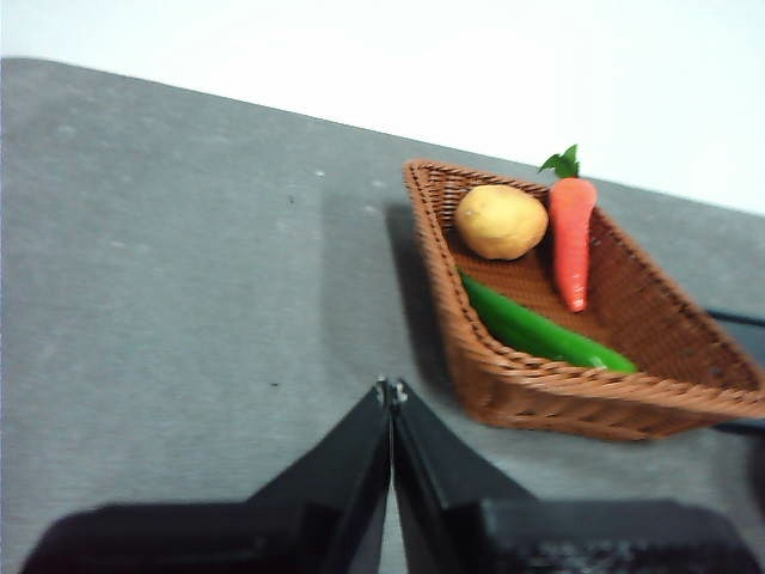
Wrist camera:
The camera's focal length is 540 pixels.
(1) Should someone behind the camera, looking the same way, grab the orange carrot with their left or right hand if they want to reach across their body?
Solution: left
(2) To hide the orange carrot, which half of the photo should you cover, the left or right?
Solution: right
